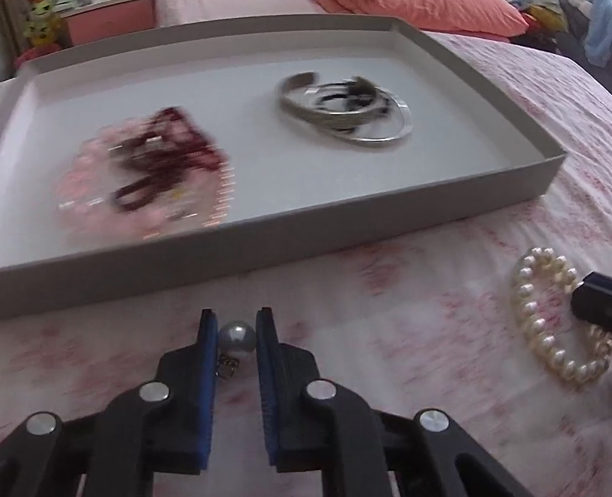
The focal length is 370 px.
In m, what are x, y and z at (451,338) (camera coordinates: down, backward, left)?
(0.037, -0.141, -0.061)

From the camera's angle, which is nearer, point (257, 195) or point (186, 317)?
point (186, 317)

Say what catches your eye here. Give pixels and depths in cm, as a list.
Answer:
- single gray pearl (237, 339): 11.8 cm
- tray (94, 286): 12.0 cm

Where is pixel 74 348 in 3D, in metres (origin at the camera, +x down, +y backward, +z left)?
(0.040, -0.118, 0.087)

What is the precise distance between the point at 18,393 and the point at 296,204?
0.486 feet

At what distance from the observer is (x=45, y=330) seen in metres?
0.119

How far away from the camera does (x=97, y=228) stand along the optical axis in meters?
0.139

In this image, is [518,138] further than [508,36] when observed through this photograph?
No

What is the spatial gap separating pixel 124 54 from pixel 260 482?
285 mm

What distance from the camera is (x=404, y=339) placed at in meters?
0.139

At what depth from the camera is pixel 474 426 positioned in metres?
0.120

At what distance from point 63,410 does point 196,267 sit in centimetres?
7.5

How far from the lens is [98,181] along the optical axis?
0.163 m

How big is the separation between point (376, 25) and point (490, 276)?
0.246 meters

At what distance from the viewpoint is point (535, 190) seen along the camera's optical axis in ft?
0.628

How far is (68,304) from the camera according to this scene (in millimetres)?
124

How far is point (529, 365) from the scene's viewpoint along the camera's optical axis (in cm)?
13.7

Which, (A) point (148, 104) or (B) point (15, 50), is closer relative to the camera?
(A) point (148, 104)
